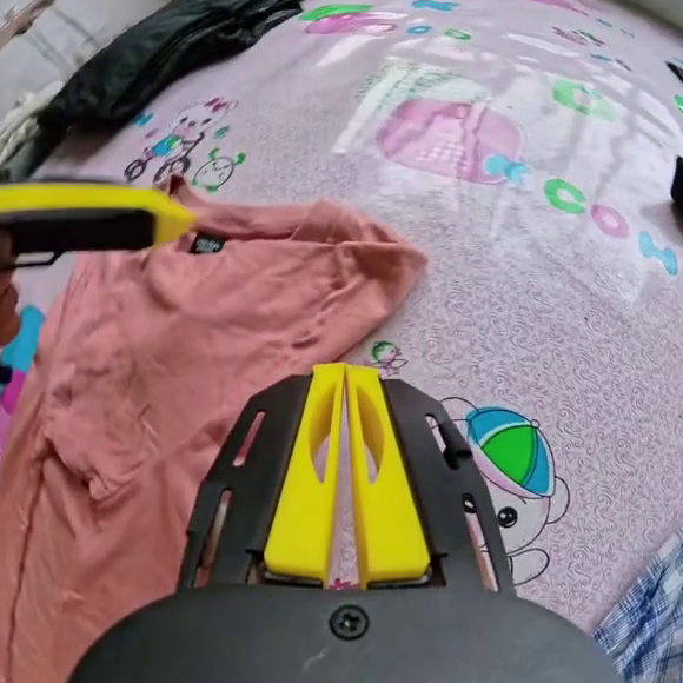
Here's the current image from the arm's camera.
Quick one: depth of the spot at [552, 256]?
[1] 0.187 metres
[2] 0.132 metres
1
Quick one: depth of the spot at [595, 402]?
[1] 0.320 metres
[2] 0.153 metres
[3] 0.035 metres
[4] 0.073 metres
2
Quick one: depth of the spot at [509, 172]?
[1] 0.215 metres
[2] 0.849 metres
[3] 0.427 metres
1
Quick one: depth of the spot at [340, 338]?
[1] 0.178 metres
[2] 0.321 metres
1
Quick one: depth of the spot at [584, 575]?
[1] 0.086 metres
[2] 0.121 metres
2
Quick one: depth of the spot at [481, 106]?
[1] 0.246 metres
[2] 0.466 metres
1
